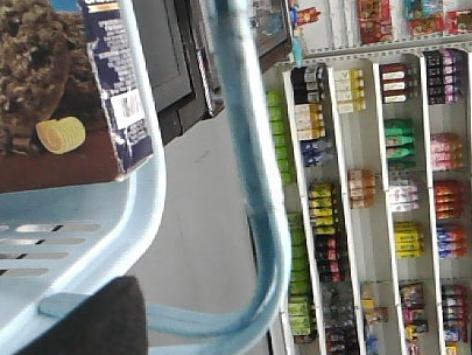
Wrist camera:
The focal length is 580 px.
Operator: How far forward must the end effector still travel before its fingertips draw even with the basket near [20, 263]? Round it. Reply in plain English.
Robot: The forward distance from the fingertips along the gripper's pointing direction to the basket near [20, 263] is 0.13 metres.
Operator: Relative to where the hand is now, is the basket near [20, 263] left or right? Reply in plain English.
Robot: Compared with the jaws, the basket near [20, 263] is off to the left.
Operator: Is 0.1 metres more than the distance from the fingertips to the cookies near [32, 63]? Yes or no?
Robot: no
